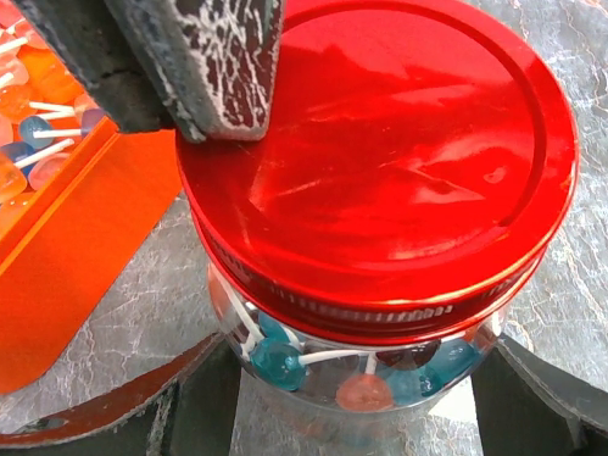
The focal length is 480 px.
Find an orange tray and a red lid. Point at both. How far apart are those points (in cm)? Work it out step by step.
Orange tray: at (42, 278), depth ~ 16.4 cm
Red lid: at (403, 190), depth ~ 6.9 cm
Offset in the image plane ~ 11.9 cm
Depth offset = 16.4 - 6.9 = 9.5 cm
Total distance = sqrt(offset in the image plane**2 + depth offset**2) = sqrt(11.9**2 + 9.5**2) = 15.2 cm
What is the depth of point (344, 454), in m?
0.180
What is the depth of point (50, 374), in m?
0.185
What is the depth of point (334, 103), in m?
0.076
